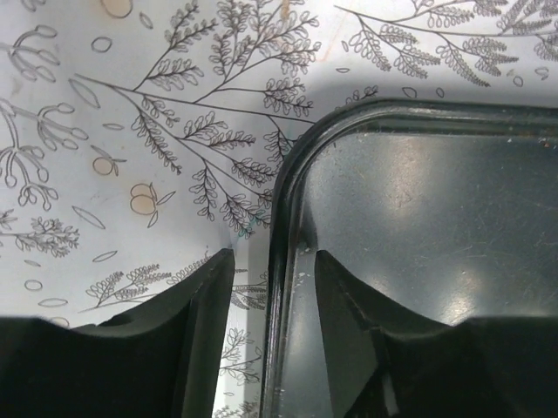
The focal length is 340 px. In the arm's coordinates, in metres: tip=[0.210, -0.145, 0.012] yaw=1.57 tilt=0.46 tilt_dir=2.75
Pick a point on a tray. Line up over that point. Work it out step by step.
Tray: pixel (429, 196)
Where the gripper would land: (272, 255)
Error right in the image ≈ 0.070 m
Error up in the image ≈ 0.024 m
Image right, in the arm's axes = (cos(yaw), sin(yaw)) = (cos(1.57), sin(1.57)) = (0.001, 1.000)
Image up, in the arm's axes = (-sin(yaw), cos(yaw)) = (-1.000, 0.001)
Move = error right × image right + error up × image up = 0.070 × (0.001, 1.000) + 0.024 × (-1.000, 0.001) = (-0.024, 0.070) m
Goal = tip + move = (0.210, -0.145) + (-0.024, 0.070) = (0.186, -0.075) m
Distance to move = √((-0.024)² + 0.070²) = 0.074 m
Lined up before moving (within 0.02 m)? 0.074 ≥ 0.02, so no
